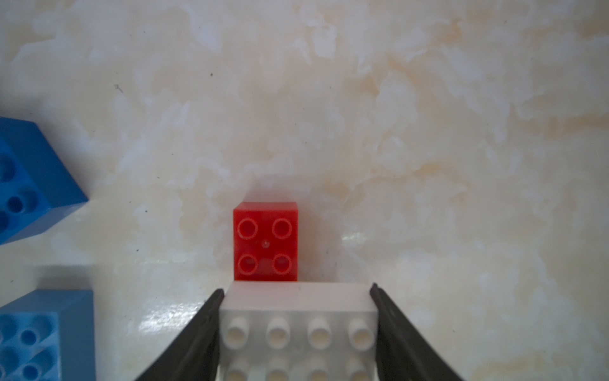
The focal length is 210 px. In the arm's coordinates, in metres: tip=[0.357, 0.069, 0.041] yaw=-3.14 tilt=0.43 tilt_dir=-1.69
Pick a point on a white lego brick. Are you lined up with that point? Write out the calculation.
White lego brick: pixel (299, 330)
Spot straight below the gripper: (299, 306)
Offset right in the image ≈ -0.001 m
Offset up in the image ≈ 0.004 m
Image right, in the arm's axes = (cos(yaw), sin(yaw)) = (cos(-3.14), sin(-3.14)) = (-1.000, -0.002)
Image up, in the arm's axes = (-sin(yaw), cos(yaw)) = (0.002, -1.000)
Move = offset right × image right + offset up × image up = -0.001 × (-1.000, -0.002) + 0.004 × (0.002, -1.000) = (0.001, -0.004) m
Target = tip + move = (0.357, 0.069) + (0.001, -0.004) = (0.358, 0.065) m
Distance to move = √(0.001² + (-0.004)²) = 0.004 m
Lined up (within 0.02 m)? 0.004 < 0.02, so yes
